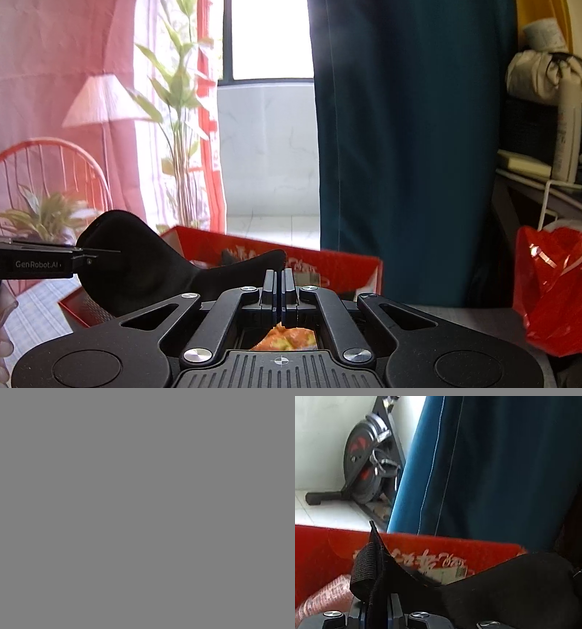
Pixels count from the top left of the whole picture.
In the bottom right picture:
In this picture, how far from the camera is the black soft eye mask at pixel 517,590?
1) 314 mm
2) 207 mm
2

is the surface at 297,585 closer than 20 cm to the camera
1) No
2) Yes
1

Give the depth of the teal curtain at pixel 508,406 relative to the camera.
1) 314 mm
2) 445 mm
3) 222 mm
2

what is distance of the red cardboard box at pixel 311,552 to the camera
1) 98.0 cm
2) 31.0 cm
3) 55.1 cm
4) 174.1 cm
2

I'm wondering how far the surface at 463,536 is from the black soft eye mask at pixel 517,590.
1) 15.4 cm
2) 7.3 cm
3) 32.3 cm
3

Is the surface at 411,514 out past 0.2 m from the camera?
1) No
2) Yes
2

